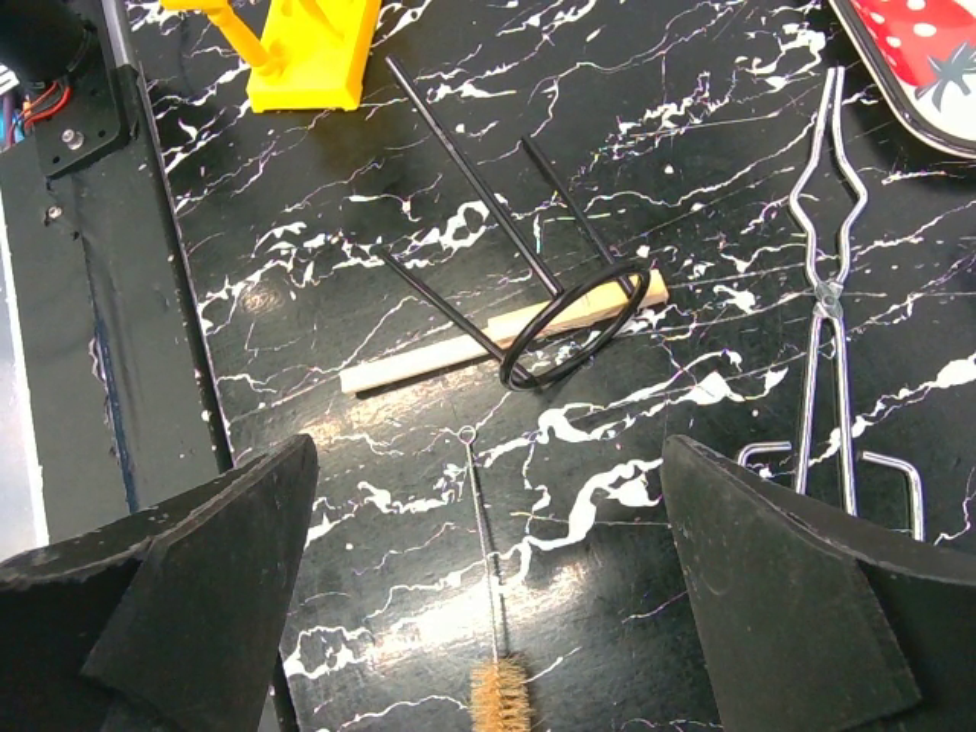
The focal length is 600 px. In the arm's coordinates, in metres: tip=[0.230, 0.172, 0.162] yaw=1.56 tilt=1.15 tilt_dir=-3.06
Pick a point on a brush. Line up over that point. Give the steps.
Brush: pixel (499, 679)
Spot straight below the gripper: (558, 494)
Error right in the image ≈ -0.028 m
Error up in the image ≈ -0.082 m
Image right, in the arm's axes = (cos(yaw), sin(yaw)) = (cos(1.56), sin(1.56)) = (0.011, 1.000)
Image up, in the arm's axes = (-sin(yaw), cos(yaw)) = (-1.000, 0.011)
Move = error right × image right + error up × image up = -0.028 × (0.011, 1.000) + (-0.082) × (-1.000, 0.011) = (0.082, -0.029) m
New position = tip + move = (0.230, 0.172) + (0.082, -0.029) = (0.312, 0.143) m
Distance to move = √(0.082² + (-0.029)²) = 0.087 m
Lined up already (within 0.02 m)? 0.087 ≥ 0.02, so no
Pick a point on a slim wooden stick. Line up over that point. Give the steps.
Slim wooden stick: pixel (604, 301)
Spot straight below the gripper: (558, 494)
Error right in the image ≈ 0.029 m
Error up in the image ≈ 0.090 m
Image right, in the arm's axes = (cos(yaw), sin(yaw)) = (cos(1.56), sin(1.56)) = (0.011, 1.000)
Image up, in the arm's axes = (-sin(yaw), cos(yaw)) = (-1.000, 0.011)
Move = error right × image right + error up × image up = 0.029 × (0.011, 1.000) + 0.090 × (-1.000, 0.011) = (-0.090, 0.030) m
New position = tip + move = (0.230, 0.172) + (-0.090, 0.030) = (0.140, 0.202) m
Distance to move = √((-0.090)² + 0.030²) = 0.095 m
Lined up already (within 0.02 m)? 0.095 ≥ 0.02, so no
